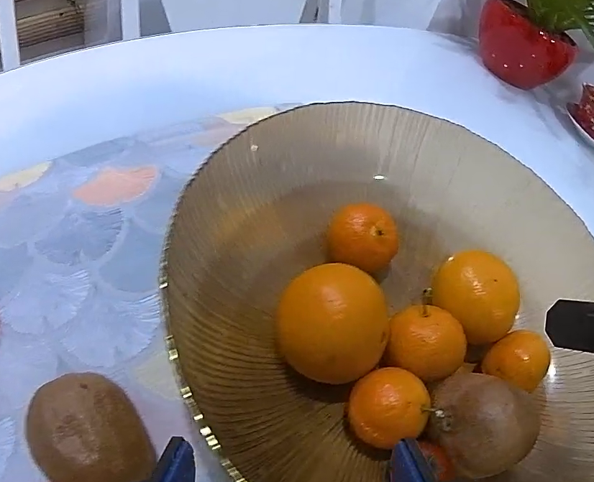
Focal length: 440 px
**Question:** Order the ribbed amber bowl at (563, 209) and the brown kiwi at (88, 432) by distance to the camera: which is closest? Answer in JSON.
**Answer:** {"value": "brown kiwi"}

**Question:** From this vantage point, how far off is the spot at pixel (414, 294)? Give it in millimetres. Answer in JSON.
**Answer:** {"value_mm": 275}

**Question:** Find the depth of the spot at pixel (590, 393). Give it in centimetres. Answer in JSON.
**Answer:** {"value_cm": 21.6}

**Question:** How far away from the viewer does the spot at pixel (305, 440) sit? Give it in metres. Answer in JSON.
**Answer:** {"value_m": 0.195}

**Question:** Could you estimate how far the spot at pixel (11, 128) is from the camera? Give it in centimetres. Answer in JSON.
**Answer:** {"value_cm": 31.9}

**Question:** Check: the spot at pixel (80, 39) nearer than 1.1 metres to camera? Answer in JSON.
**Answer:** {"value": false}

